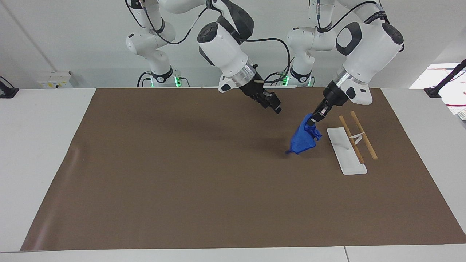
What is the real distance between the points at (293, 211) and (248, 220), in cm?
17.9
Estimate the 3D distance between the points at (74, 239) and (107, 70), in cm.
146.9
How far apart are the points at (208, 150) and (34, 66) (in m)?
1.749
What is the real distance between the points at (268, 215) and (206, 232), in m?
0.241
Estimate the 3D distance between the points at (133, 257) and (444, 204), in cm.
120.0
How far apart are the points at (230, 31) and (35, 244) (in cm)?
96.7
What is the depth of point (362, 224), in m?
0.838
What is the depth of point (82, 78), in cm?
191.1
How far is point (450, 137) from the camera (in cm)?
109.3
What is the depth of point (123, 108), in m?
1.145
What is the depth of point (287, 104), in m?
1.185
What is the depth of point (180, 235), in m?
0.804
